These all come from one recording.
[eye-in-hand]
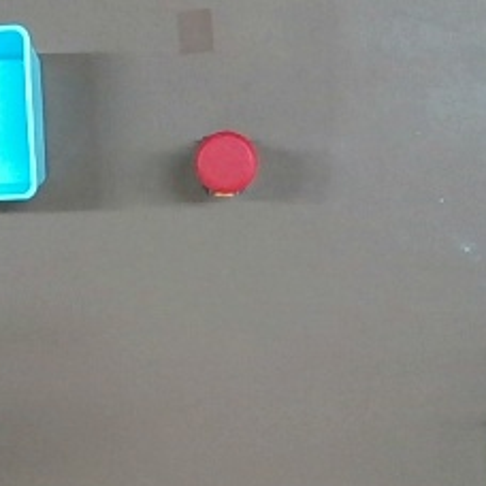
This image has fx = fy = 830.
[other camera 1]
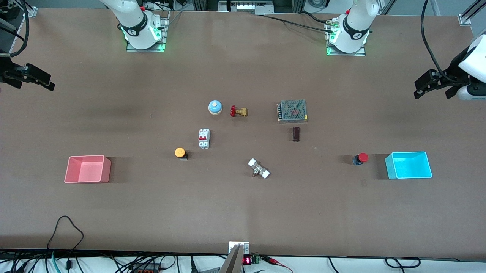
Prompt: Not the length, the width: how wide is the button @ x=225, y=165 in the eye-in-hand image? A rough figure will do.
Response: 41 mm.

